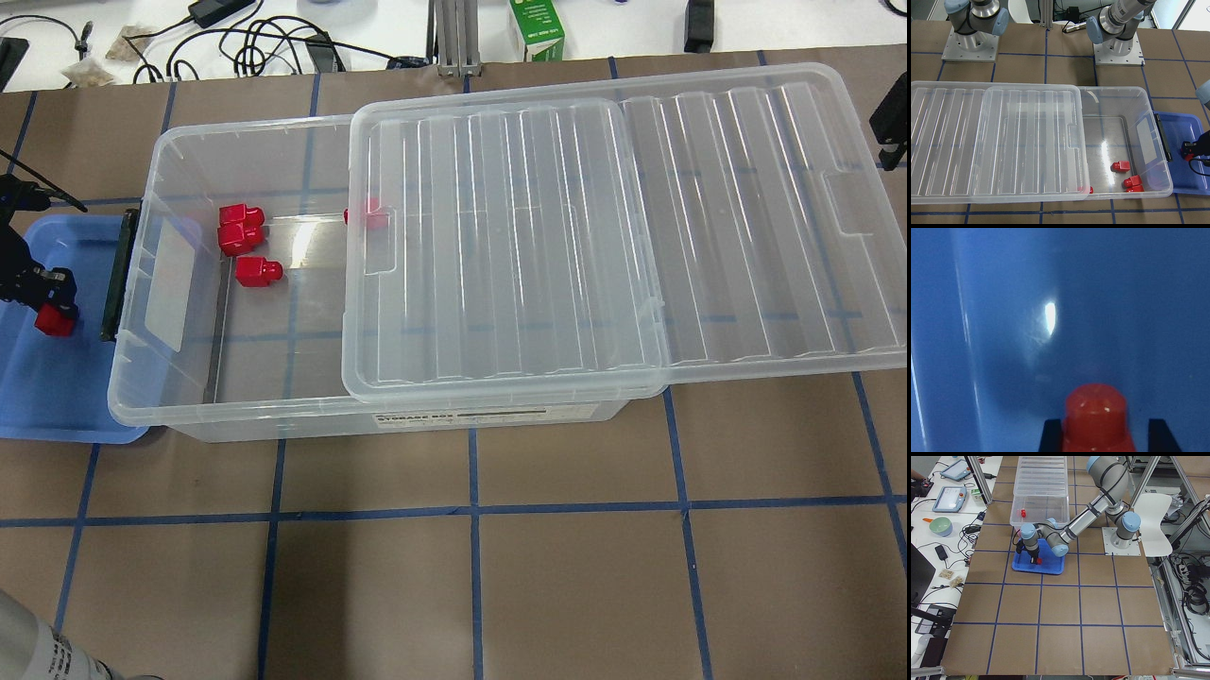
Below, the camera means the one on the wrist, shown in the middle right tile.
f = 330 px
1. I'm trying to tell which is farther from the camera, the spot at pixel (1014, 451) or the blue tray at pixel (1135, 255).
The spot at pixel (1014, 451) is more distant.
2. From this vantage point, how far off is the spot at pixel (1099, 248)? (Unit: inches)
Approximately 5.7 in.
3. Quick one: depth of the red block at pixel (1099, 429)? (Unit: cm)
Its depth is about 13.5 cm.
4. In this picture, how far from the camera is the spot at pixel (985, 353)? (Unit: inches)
The depth is 6.3 in.
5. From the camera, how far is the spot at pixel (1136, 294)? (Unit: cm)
The depth is 14.9 cm.
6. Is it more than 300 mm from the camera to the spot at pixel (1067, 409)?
no
